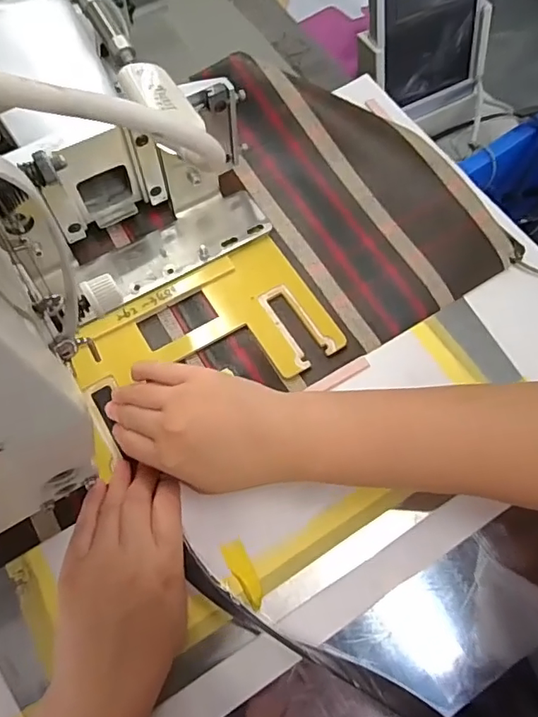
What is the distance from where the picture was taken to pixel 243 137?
48.2 centimetres

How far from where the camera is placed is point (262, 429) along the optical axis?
0.332 metres

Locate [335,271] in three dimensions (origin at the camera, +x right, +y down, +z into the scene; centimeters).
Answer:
(5.6, -7.3, 44.1)

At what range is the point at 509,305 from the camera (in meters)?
0.425

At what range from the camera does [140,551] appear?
297 millimetres

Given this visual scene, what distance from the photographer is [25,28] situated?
16.27 inches

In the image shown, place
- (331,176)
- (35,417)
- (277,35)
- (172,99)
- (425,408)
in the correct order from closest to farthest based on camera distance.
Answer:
(35,417), (172,99), (425,408), (331,176), (277,35)

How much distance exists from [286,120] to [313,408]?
0.286 metres

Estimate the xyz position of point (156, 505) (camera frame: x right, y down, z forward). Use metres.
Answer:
(-0.069, 0.091, 0.323)

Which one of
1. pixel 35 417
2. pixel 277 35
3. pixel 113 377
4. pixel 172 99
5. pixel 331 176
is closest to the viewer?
pixel 35 417

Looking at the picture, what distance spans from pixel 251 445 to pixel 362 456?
0.072 metres

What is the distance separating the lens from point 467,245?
1.445 feet

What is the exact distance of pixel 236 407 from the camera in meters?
0.325

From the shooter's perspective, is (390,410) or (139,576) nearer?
(139,576)

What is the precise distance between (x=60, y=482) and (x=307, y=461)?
15.0cm

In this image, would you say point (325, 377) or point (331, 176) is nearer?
point (325, 377)

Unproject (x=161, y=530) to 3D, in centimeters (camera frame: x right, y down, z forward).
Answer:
(-6.4, 10.2, 31.1)

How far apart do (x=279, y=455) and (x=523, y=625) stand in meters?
0.246

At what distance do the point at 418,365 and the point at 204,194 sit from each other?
0.224 metres

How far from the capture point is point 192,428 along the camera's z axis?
12.32 inches

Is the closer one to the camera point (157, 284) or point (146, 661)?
point (146, 661)

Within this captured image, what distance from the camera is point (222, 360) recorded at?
0.410m

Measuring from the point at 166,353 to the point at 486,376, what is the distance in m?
0.249
